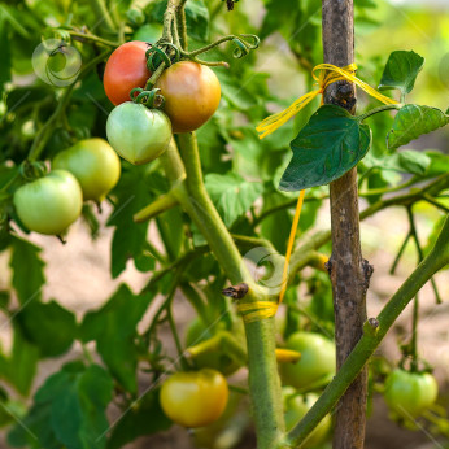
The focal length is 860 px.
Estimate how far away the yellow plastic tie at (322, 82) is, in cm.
68.5
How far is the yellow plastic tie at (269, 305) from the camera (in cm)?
73.5
